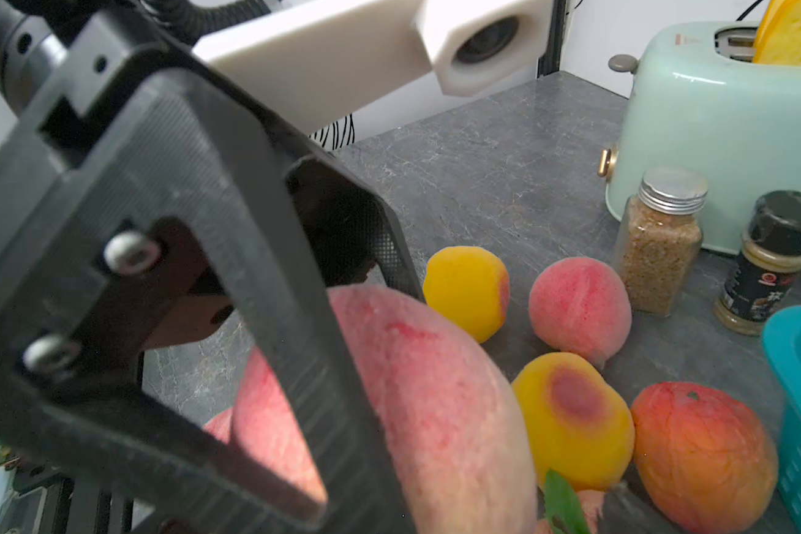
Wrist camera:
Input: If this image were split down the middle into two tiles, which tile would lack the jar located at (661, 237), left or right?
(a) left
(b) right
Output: a
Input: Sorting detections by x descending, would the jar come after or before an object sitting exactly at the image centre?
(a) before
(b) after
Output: a
